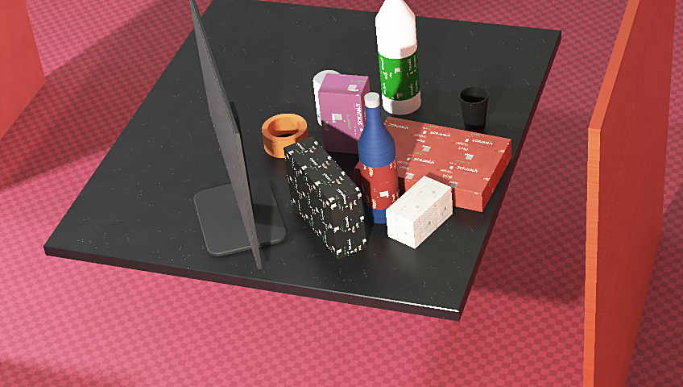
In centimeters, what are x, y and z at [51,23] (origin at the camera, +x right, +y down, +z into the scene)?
(-97.6, -57.0, 500.0)

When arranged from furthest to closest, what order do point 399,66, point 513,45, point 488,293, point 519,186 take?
point 519,186
point 488,293
point 513,45
point 399,66

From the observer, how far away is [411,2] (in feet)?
16.088

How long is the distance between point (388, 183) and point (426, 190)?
0.082 metres

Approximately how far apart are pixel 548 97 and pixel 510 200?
489mm

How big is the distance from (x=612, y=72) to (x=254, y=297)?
1519 mm

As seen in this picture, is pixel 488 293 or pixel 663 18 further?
pixel 488 293

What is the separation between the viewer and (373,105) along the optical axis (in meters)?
2.952

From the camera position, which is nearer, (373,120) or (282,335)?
(373,120)

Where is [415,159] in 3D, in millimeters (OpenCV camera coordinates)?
(158, -73, 3194)

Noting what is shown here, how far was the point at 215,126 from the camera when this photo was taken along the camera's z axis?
3.218 meters

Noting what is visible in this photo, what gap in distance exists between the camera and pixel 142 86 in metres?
4.666

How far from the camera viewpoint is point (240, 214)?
3.167 meters

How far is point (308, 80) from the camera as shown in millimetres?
3546

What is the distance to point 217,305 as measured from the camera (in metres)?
3.865

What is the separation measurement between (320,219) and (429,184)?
9.48 inches

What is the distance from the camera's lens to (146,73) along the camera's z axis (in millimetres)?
4719

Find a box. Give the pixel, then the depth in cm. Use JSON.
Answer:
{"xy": [325, 197], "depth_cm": 296.3}
